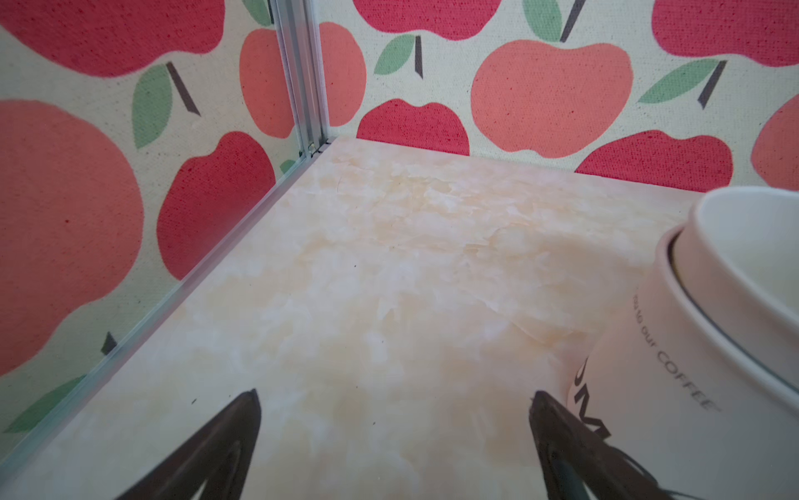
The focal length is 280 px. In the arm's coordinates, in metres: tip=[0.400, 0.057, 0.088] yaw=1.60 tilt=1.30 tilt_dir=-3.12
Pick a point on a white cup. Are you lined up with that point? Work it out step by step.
White cup: pixel (681, 401)
Spot straight below the gripper: (389, 464)
Error right in the image ≈ 0.100 m
Error up in the image ≈ 0.001 m
Image right, in the arm's axes = (cos(yaw), sin(yaw)) = (cos(1.60), sin(1.60)) = (-0.029, 1.000)
Image up, in the arm's axes = (-sin(yaw), cos(yaw)) = (-1.000, -0.029)
Move = error right × image right + error up × image up = 0.100 × (-0.029, 1.000) + 0.001 × (-1.000, -0.029) = (-0.004, 0.100) m
Goal = tip + move = (0.400, 0.057) + (-0.004, 0.100) = (0.396, 0.157) m
Length of the move = √((-0.004)² + 0.100²) = 0.100 m
Lined up (within 0.02 m)? 0.100 ≥ 0.02, so no
